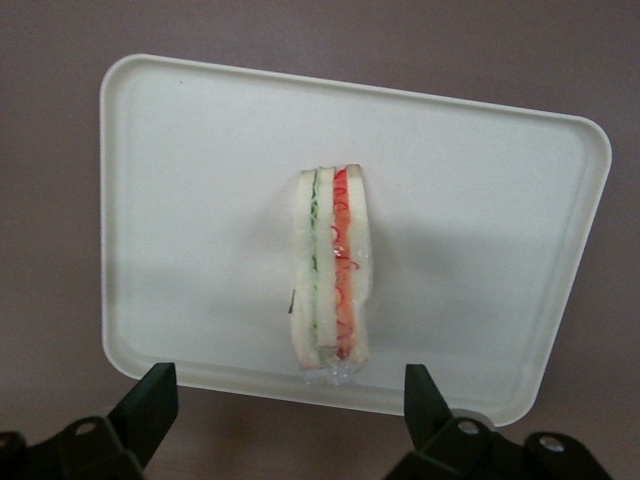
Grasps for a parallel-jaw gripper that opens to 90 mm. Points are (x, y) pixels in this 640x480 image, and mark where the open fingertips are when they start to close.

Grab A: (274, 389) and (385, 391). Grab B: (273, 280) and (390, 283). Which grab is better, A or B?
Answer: B

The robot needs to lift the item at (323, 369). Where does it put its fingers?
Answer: [[268, 290], [393, 298]]

